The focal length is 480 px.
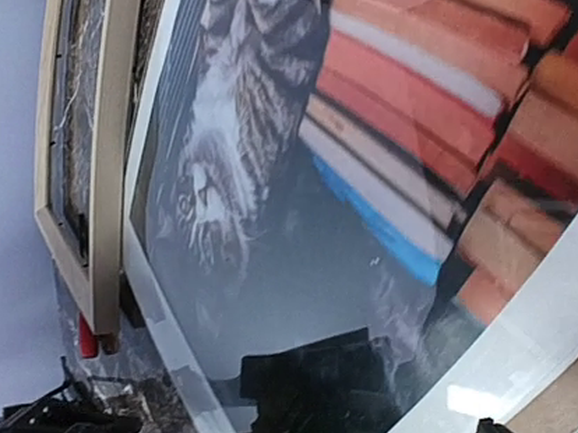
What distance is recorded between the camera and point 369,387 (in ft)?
0.56

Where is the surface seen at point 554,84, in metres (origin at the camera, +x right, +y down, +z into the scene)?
(0.069, -0.034, 0.108)

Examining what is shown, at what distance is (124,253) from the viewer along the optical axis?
39.3cm

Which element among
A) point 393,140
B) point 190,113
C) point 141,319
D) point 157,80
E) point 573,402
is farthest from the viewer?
point 141,319

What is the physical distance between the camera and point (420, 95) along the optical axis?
14.3 cm

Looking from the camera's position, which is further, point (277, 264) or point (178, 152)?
point (178, 152)

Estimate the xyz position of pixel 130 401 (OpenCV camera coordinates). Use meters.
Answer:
(-0.158, 0.185, 0.435)

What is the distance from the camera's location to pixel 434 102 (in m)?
0.14

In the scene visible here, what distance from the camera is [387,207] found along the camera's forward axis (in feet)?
0.52

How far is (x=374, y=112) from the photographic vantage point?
0.16 metres

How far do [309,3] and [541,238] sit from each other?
12.7cm

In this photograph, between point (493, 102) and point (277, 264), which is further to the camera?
point (277, 264)

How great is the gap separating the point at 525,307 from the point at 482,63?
0.230 ft

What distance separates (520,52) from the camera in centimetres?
11.5

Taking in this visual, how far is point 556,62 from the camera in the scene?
0.11 metres

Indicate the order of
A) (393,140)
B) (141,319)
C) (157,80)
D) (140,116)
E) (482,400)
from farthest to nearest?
1. (141,319)
2. (140,116)
3. (157,80)
4. (393,140)
5. (482,400)

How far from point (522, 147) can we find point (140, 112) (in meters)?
0.28

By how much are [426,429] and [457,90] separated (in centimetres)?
11.3

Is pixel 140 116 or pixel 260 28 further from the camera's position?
pixel 140 116

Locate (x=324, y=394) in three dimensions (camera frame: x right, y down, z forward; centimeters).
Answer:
(1.5, 7.5, 19.2)

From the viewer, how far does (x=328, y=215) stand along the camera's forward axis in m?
0.18

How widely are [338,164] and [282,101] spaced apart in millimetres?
43

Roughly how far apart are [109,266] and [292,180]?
258 mm
